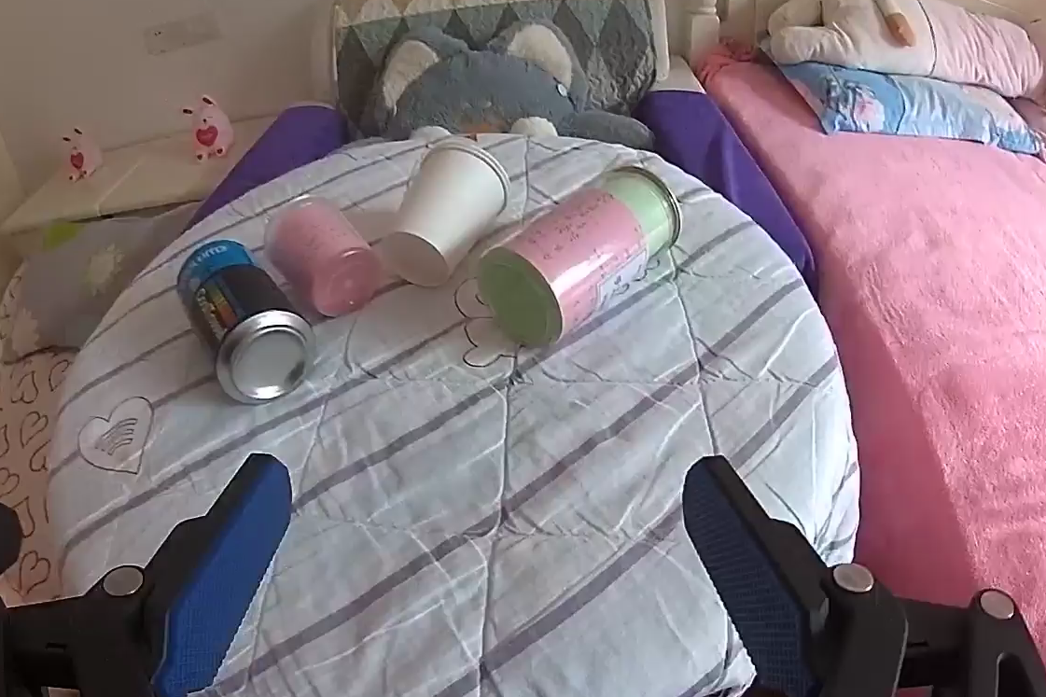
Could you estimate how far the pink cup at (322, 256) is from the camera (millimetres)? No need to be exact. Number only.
363
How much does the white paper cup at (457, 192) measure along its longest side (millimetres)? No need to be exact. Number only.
111
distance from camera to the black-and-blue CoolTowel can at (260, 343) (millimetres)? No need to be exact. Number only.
309
